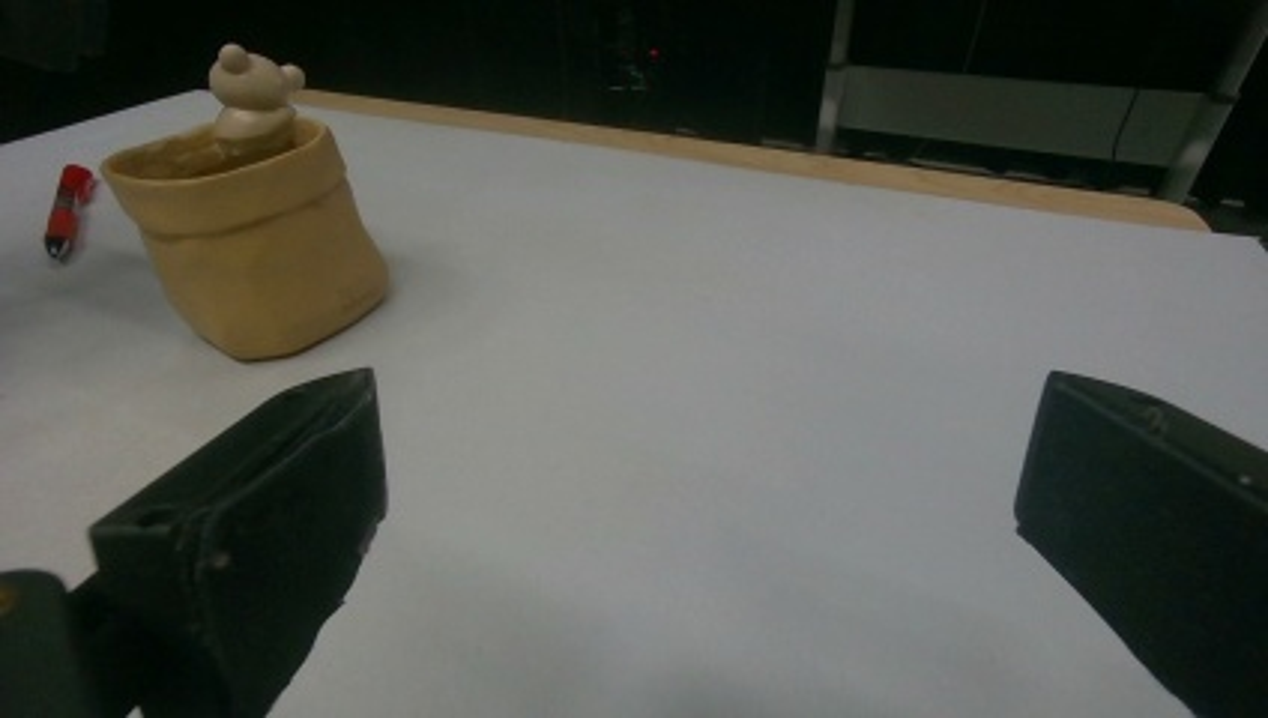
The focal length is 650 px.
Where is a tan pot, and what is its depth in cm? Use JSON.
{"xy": [270, 267], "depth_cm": 24.3}
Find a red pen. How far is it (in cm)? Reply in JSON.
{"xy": [76, 180], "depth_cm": 40.9}
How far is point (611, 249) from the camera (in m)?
0.331
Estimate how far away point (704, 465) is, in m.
0.214
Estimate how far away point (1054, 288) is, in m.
0.293
